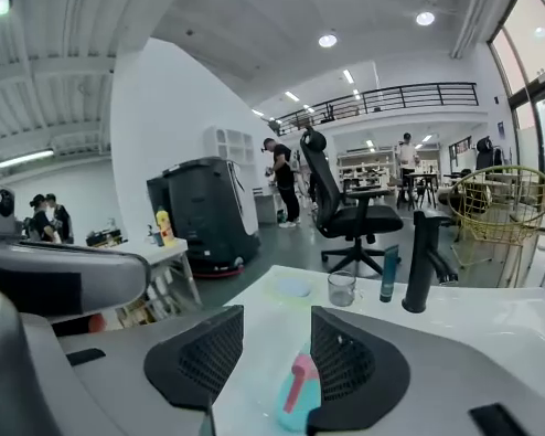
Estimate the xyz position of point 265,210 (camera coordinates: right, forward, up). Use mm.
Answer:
(-145, 3395, 159)

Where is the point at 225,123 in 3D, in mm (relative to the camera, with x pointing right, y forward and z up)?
(-831, 2723, 1705)

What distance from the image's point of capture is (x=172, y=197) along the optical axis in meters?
1.297

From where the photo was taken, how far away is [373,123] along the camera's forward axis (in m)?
4.222

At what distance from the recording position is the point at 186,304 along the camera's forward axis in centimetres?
105.0

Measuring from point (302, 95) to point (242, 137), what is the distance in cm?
481.3

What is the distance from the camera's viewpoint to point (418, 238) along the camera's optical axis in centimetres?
21.7

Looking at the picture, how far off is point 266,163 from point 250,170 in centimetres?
54.3

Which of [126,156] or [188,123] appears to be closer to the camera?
[126,156]

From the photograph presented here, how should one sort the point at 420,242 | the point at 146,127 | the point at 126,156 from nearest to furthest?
the point at 420,242
the point at 126,156
the point at 146,127

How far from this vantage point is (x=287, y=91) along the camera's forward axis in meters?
5.685

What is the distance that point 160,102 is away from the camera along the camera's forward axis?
5.620ft

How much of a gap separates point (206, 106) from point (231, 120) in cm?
54.3

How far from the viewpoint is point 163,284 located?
4.280 feet

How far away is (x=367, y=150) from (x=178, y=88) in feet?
17.881

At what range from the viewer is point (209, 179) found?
48.23 inches

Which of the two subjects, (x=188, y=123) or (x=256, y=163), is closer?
(x=188, y=123)

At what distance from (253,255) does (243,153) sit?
205.9 cm

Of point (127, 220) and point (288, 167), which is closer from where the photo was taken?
point (127, 220)

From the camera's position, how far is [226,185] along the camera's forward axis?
4.398ft

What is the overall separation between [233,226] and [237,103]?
290.9cm

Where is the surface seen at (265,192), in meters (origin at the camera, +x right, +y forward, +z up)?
(-0.115, 2.692, 0.414)

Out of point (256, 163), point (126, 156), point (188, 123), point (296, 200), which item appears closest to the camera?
point (126, 156)
